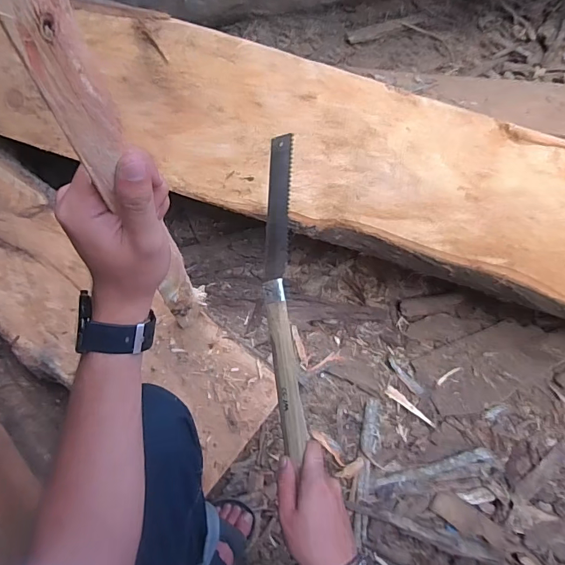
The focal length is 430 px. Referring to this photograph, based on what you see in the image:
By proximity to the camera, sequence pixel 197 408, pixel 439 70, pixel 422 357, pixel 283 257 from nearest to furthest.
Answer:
pixel 283 257 → pixel 197 408 → pixel 422 357 → pixel 439 70

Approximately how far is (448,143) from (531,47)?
0.769 metres

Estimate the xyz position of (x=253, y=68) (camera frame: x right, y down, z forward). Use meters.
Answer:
(-0.051, -0.359, 0.729)

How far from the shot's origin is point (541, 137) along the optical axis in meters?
0.752

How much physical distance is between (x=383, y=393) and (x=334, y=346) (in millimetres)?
142

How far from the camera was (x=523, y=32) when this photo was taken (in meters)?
1.277

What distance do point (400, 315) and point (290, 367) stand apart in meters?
0.626

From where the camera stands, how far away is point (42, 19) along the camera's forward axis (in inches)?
5.03

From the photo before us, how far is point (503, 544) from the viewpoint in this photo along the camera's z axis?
887mm

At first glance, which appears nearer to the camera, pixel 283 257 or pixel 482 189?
pixel 283 257

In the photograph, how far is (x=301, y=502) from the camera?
440 millimetres

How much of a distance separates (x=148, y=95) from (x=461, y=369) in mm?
854

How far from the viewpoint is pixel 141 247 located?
0.253 metres

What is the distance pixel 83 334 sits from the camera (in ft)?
0.941

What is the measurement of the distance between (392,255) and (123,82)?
57.7 centimetres

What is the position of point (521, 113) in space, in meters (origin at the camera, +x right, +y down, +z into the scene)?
(0.518, -0.372, 1.034)

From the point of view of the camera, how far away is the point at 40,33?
0.130 meters

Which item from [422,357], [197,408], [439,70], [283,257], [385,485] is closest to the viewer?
[283,257]

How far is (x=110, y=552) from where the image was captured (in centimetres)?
31.0

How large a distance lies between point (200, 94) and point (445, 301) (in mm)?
735

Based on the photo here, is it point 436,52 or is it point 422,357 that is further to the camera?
point 436,52

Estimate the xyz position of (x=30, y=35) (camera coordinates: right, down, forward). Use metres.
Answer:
(-0.079, -0.078, 0.127)
